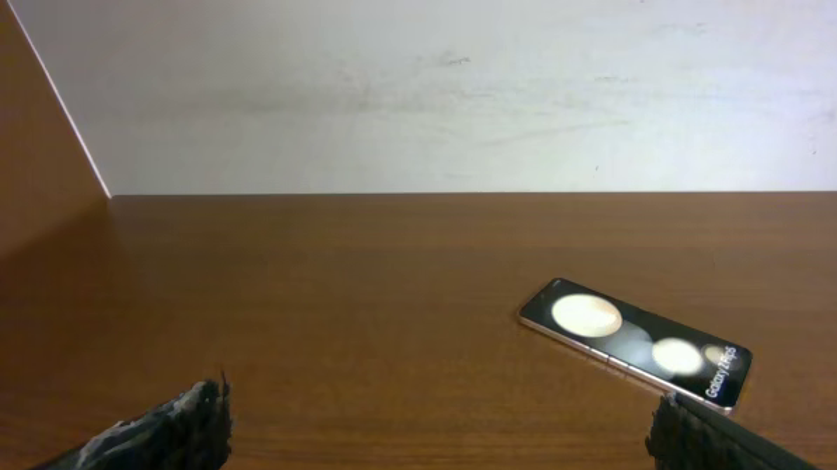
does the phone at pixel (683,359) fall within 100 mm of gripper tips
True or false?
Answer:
false
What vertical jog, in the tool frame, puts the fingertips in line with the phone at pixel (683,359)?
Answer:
down by 148 mm
